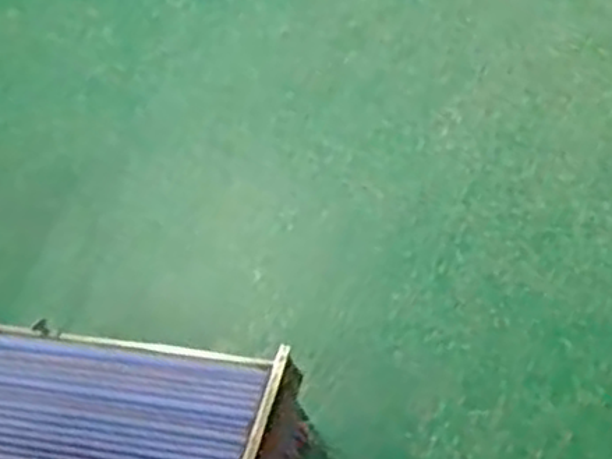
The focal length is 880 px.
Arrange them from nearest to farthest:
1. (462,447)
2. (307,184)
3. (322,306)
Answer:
1. (462,447)
2. (322,306)
3. (307,184)

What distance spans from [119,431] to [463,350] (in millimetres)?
606

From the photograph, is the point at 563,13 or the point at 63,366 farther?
the point at 563,13

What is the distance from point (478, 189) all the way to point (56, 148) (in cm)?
98.8

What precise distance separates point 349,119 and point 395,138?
0.438 ft

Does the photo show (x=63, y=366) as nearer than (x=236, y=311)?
Yes

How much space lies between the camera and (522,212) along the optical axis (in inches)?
69.87

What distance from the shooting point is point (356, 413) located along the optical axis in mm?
1599

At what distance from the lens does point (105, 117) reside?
222.7 cm

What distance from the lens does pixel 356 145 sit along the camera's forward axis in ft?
6.579

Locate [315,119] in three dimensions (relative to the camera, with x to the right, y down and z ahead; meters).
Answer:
(0.035, -0.248, 2.089)

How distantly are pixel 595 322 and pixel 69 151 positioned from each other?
1.274 metres

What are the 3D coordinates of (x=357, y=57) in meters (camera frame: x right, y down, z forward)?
(0.138, -0.410, 2.199)

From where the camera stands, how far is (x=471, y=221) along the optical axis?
1.801 m

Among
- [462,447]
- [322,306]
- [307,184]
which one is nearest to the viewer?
[462,447]

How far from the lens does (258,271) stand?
1860 millimetres

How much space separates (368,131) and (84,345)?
80.3 cm

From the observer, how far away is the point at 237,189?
199.5 centimetres

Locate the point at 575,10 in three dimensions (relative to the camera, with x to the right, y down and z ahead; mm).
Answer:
(668, -544, 2150)

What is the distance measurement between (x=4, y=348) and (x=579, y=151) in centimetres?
114.6

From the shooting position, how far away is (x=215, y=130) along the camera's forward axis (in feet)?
6.936

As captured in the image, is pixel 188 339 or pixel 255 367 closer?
pixel 255 367

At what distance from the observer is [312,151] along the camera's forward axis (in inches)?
79.72
